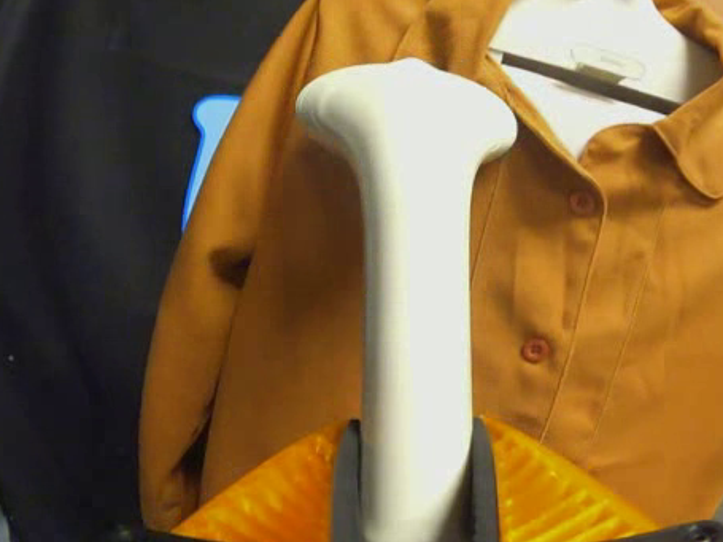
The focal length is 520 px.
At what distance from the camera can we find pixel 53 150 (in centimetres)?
72.6

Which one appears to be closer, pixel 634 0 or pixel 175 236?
pixel 634 0

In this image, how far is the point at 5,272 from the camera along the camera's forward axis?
2.590ft

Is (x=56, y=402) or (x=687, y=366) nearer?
(x=687, y=366)

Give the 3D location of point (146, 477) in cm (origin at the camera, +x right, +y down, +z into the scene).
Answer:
(-16.0, 17.8, 33.3)

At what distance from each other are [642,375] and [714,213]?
118 mm

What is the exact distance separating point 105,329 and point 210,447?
0.565 metres

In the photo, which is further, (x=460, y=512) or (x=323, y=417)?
(x=323, y=417)

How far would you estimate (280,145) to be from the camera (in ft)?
0.981

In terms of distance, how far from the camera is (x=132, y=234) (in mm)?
736

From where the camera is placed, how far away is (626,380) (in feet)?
0.878

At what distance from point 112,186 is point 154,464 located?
1.799 feet

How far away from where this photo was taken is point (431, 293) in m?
0.129

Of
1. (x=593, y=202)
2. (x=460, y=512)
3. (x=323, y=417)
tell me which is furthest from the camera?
(x=323, y=417)

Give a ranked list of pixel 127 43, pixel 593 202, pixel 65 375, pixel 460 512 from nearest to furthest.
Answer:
pixel 460 512, pixel 593 202, pixel 127 43, pixel 65 375

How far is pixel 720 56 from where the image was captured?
244 mm

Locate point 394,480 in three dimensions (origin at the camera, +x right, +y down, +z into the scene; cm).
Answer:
(0.6, 5.9, 11.7)

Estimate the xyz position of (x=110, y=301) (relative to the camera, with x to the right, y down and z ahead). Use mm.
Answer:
(-401, 67, 766)

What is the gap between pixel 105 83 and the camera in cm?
69.8

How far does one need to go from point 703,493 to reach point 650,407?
0.303 ft

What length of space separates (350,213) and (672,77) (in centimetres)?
22.3

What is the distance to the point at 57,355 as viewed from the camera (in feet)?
2.677

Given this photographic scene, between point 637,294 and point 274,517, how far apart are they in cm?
24.3
